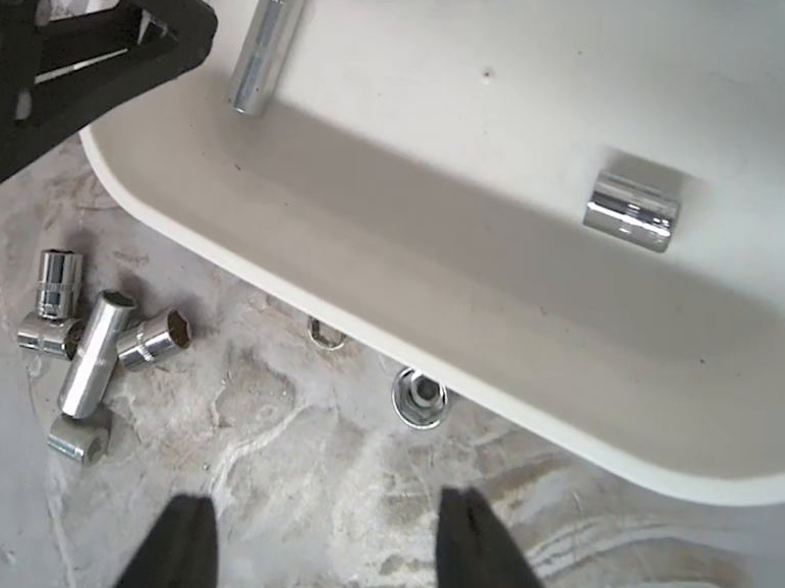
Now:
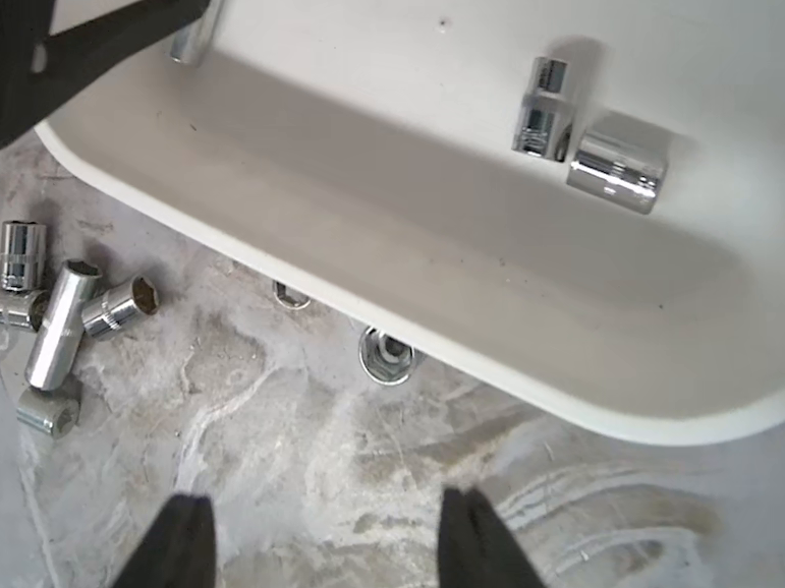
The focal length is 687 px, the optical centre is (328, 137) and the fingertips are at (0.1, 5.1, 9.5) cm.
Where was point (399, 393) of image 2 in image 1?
[429, 436]
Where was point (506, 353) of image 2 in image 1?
[540, 398]
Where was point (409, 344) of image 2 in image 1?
[441, 384]
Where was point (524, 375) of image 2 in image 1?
[558, 421]
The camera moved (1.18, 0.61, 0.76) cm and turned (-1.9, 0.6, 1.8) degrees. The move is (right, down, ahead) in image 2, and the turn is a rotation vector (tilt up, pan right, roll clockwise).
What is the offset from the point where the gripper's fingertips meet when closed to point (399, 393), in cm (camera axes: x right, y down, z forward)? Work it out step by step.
In image 1: (429, 436)
Lens distortion: small
Corrected for the turn = (429, 436) rotated by (1.9, -0.6, -1.8) degrees = (429, 406)
Shift in x = 429 - 399 = 30 px
Pixels from centre = 429 - 328 = 101 px
Depth = (focal length * move right - pixels from centre * move ahead) / shift = (687 * 1.18 - 101 * 0.76) / 30 = (810.66 - 76.76) / 30 = 733.9 / 30 = 24.5 cm
Right of the camera ≈ 2.6 cm
Down from the camera ≈ 8.5 cm
From the fingertips = (right, down, depth) - fingertips = (2.6, 8.5, 24.5) - (0.1, 5.1, 9.5) = (2.5, 3.4, 15.0) cm
Between the fingers? no
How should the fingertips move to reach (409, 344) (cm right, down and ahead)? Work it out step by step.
In image 1: (441, 384)
Lens distortion: small
Corrected for the turn = (441, 384) rotated by (1.9, -0.6, -1.8) degrees = (440, 355)
Shift in x = 440 - 409 = 31 px
Pixels from centre = 440 - 328 = 112 px
Depth = (focal length * move right - pixels from centre * move ahead) / shift = (687 * 1.18 - 112 * 0.76) / 31 = (810.66 - 85.12) / 31 = 725.54 / 31 = 23.4 cm
Right of the camera ≈ 2.8 cm
Down from the camera ≈ 6.6 cm
From the fingertips = (right, down, depth) - fingertips = (2.8, 6.6, 23.4) - (0.1, 5.1, 9.5) = (2.7, 1.5, 13.9) cm
Between the fingers? no
